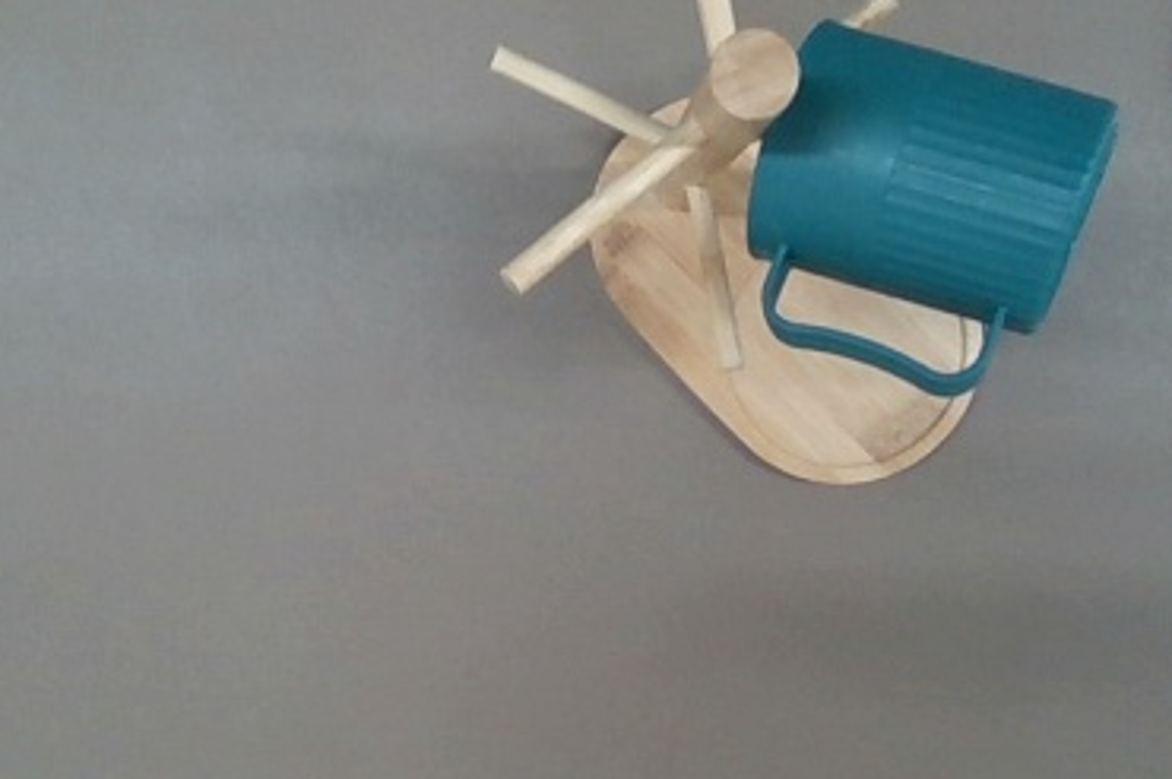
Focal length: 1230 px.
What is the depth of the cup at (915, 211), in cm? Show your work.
Real size: about 9.7 cm
Endpoints: (757, 157), (1065, 263)
Size in the image = sqrt((1065 - 757)^2 + (263 - 157)^2) = 326 px
Distance from the camera = focal length * real size / size in the image = 1230 * 9.7 / 326 = 36.6 cm
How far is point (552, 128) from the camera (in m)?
0.614
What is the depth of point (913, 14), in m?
0.607
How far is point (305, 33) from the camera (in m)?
0.610
